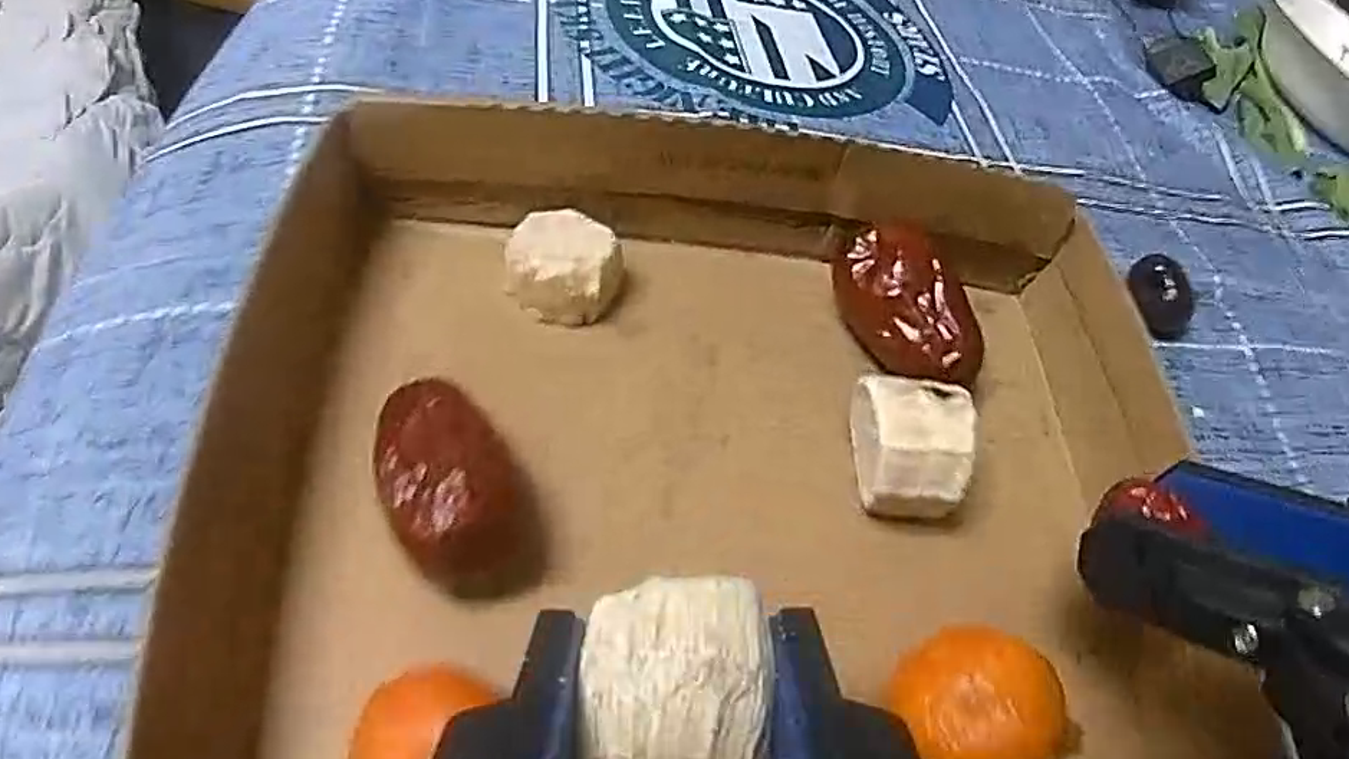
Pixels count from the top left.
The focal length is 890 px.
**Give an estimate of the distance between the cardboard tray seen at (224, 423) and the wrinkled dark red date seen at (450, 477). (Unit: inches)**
Best guess: 1.7 in.

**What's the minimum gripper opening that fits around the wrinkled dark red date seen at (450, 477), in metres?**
Around 0.025 m, I'd say.

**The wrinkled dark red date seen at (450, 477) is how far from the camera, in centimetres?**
Maybe 15.3 cm.

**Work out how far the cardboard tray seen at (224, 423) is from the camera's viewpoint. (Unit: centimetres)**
14.3 cm, roughly.

